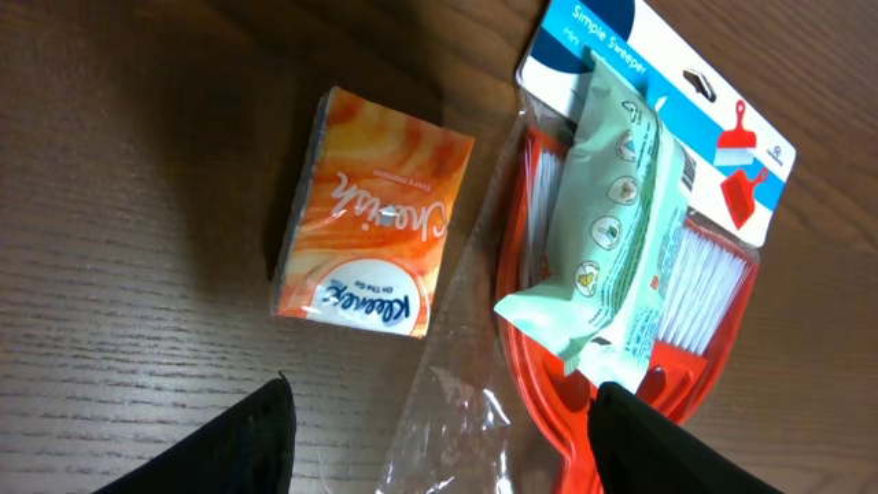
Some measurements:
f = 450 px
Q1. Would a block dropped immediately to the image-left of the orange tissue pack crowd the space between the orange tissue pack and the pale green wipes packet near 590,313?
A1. no

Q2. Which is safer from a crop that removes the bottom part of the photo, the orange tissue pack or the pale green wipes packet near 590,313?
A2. the orange tissue pack

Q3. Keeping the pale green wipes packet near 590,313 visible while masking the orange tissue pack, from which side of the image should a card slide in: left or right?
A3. left

